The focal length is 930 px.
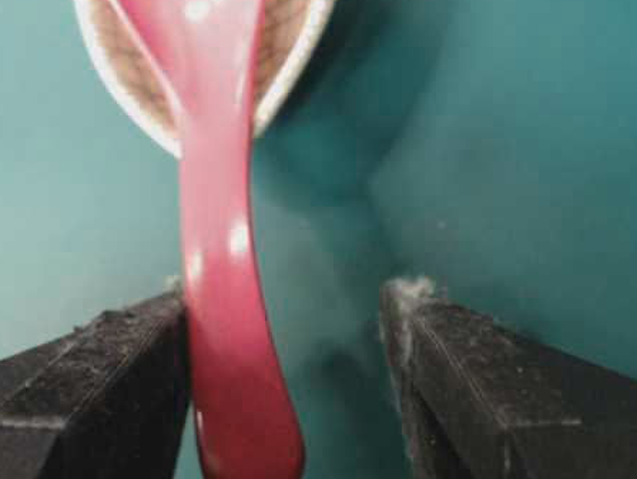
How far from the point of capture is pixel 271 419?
15.3 centimetres

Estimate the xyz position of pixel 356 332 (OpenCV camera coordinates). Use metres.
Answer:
(0.008, 0.019, 0.183)

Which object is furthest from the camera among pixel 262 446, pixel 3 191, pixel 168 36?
pixel 3 191

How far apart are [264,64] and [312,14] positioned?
1.4 cm

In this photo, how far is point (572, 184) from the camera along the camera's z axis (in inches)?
7.09

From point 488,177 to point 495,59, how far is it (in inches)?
1.05

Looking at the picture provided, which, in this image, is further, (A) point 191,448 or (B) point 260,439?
(A) point 191,448

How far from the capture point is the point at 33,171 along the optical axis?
0.224m

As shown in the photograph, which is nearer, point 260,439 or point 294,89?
point 260,439

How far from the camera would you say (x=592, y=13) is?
0.627ft

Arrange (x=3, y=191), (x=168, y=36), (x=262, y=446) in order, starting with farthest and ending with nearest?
(x=3, y=191) → (x=168, y=36) → (x=262, y=446)

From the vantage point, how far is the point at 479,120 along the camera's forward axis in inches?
7.52

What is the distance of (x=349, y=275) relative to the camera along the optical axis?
18.8 centimetres

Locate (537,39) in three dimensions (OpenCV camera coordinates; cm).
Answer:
(4.5, -4.1, 19.3)

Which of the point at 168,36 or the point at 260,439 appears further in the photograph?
the point at 168,36

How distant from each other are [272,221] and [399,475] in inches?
2.37

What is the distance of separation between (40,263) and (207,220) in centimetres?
6.7

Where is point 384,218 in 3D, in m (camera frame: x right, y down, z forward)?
(0.013, -0.004, 0.190)

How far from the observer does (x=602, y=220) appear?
17.6cm

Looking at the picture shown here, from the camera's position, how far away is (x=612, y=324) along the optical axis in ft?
0.553

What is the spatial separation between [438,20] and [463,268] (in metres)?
0.057

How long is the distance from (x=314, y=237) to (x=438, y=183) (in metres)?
0.028

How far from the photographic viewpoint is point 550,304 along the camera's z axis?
0.569 ft
